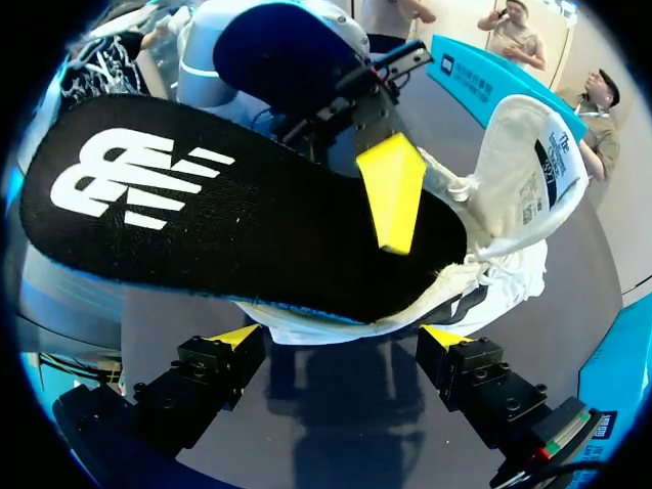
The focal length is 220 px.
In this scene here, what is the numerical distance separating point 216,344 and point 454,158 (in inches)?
13.41

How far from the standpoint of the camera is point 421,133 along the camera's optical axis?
28.4 cm

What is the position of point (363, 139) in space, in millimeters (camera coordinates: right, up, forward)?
(15, 43, 80)

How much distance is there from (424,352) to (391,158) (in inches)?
3.73

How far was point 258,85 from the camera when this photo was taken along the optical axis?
98mm

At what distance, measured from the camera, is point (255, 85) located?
9.8cm

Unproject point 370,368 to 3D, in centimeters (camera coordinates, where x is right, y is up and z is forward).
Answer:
(3.6, -10.5, 15.8)

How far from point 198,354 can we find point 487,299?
0.179 meters

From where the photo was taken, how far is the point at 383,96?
0.083 meters

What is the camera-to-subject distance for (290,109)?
11.5 cm

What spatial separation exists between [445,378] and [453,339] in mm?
20

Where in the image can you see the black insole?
(204, 224)

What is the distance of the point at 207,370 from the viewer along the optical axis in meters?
0.062

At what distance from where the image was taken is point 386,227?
67 millimetres

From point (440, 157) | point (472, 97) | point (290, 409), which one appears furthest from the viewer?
point (472, 97)

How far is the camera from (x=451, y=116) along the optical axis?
1.019 ft

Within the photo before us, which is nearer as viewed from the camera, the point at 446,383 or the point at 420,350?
the point at 446,383

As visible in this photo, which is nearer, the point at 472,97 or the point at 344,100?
the point at 344,100
